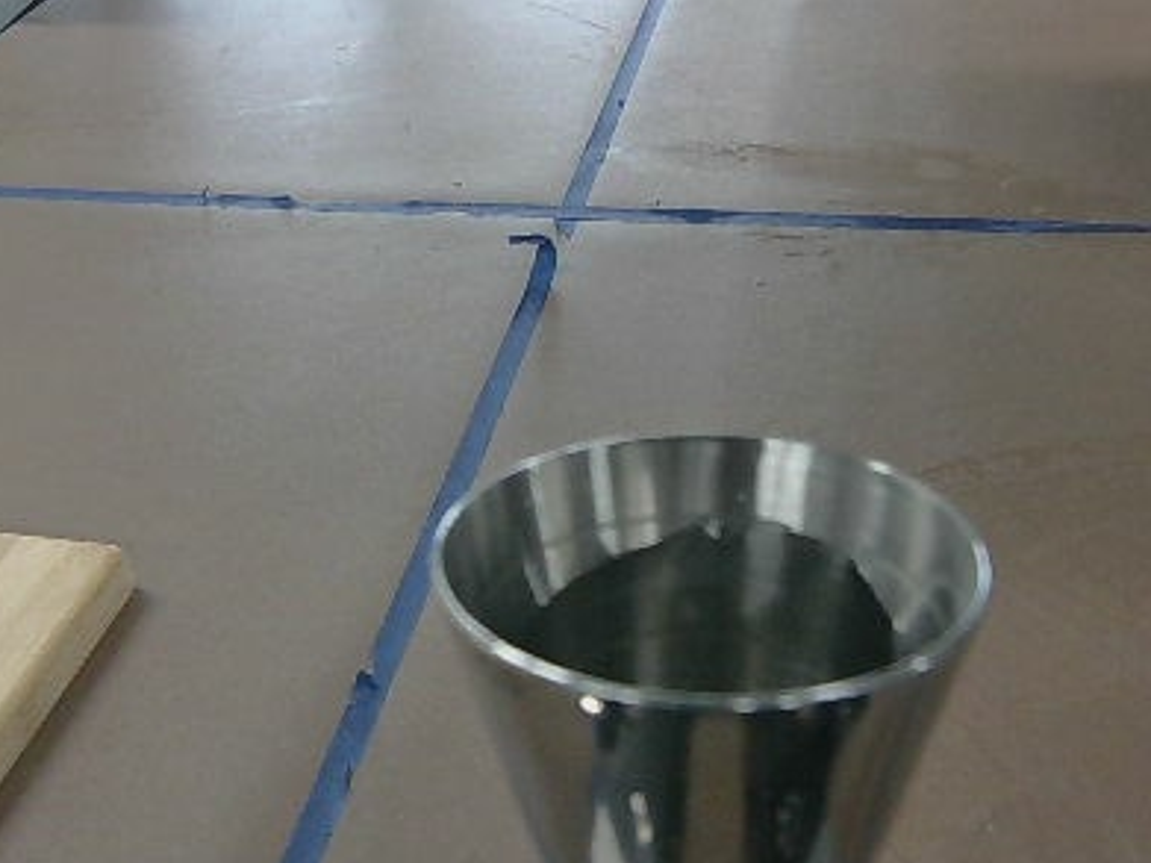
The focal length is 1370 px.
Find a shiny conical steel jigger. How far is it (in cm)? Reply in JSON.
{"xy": [719, 628], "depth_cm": 16.0}
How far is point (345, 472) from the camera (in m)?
0.467
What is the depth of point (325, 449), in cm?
47.8
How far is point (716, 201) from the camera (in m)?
0.604
